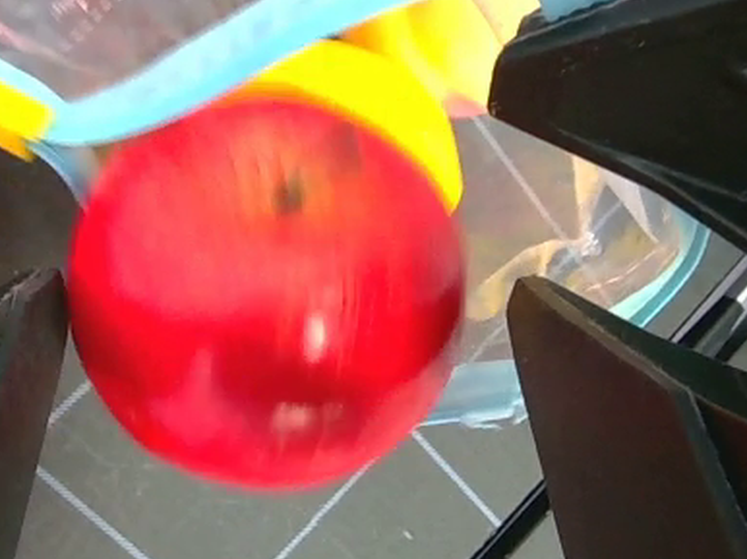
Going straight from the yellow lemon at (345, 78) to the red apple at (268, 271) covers 53mm.
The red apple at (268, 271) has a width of 70mm.
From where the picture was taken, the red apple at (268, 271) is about 122mm away.
